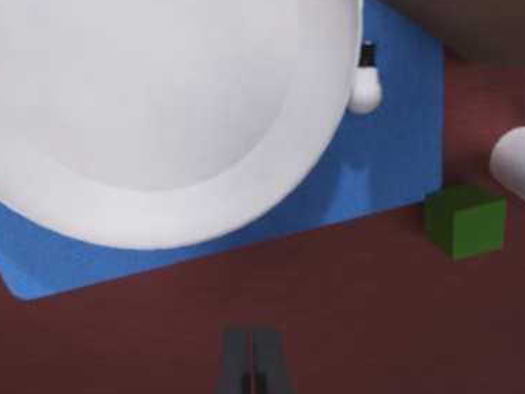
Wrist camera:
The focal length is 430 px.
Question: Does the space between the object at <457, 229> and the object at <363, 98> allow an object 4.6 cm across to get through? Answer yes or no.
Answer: yes

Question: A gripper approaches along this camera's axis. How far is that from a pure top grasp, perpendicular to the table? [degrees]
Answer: 23°

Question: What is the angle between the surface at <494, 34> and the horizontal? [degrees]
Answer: 90°

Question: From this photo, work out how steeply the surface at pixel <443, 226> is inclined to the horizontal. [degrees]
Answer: 90°

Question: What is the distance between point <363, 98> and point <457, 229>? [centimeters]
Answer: 13.0 cm

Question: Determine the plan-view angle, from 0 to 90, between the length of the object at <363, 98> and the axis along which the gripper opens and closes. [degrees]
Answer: 89°

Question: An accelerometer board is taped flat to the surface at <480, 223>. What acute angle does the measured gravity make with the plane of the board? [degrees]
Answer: 90°

